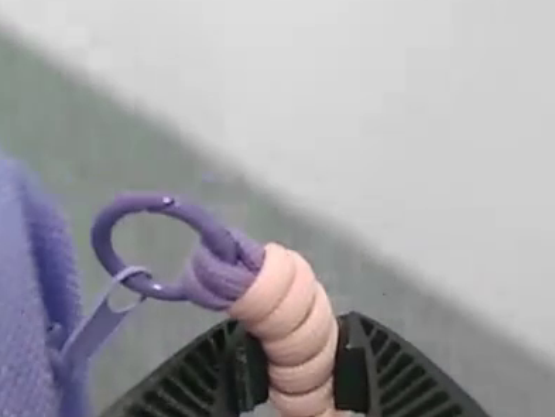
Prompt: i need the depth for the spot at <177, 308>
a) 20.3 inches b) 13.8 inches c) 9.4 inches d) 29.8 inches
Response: b

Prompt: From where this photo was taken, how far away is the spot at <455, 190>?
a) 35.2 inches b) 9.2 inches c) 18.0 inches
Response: c

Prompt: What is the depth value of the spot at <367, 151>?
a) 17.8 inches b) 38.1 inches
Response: a

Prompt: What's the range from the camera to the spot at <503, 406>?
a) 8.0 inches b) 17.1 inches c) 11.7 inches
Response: b

